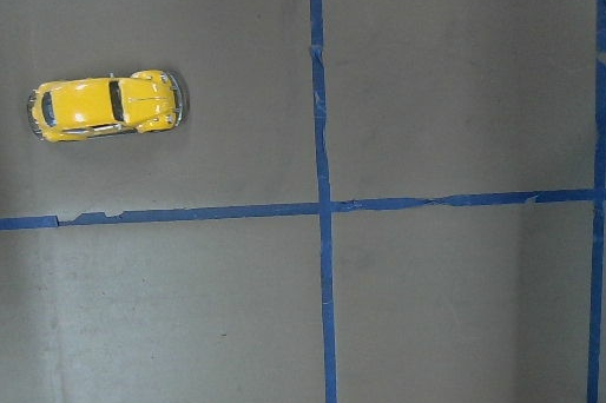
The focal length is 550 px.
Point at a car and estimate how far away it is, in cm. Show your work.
Location: (68, 111)
Endpoints: (29, 115), (183, 97)
Size in the image = √((183 - 29)² + (115 - 97)²) = 155 px
True size ≈ 12.8 cm
Depth = focal length × true size / size in the image = 550 × 12.8 / 155 = 45.4 cm
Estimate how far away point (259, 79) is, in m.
0.457
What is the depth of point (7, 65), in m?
0.455
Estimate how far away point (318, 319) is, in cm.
49.0
